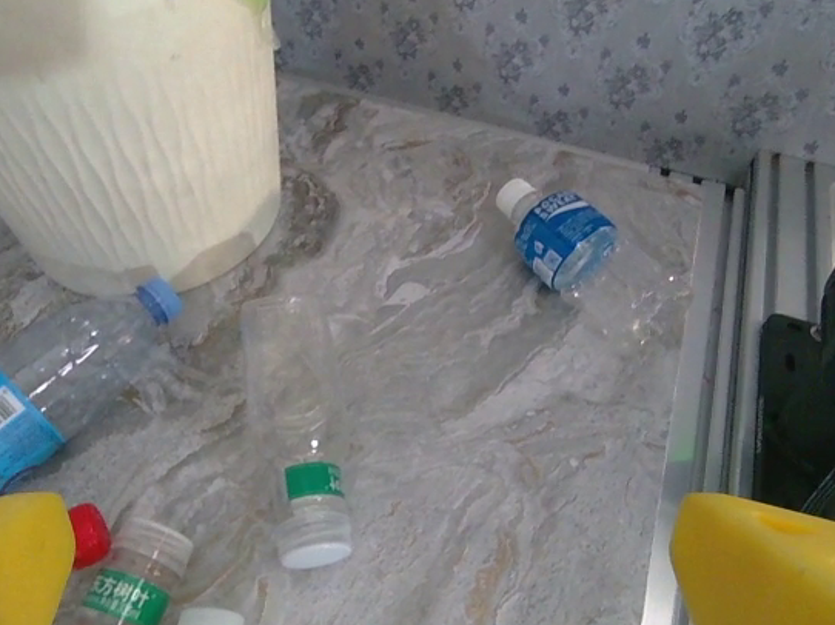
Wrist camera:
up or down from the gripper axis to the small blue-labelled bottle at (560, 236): down
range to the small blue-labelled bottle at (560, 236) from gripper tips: 14.7 inches
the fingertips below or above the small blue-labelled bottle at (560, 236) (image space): below
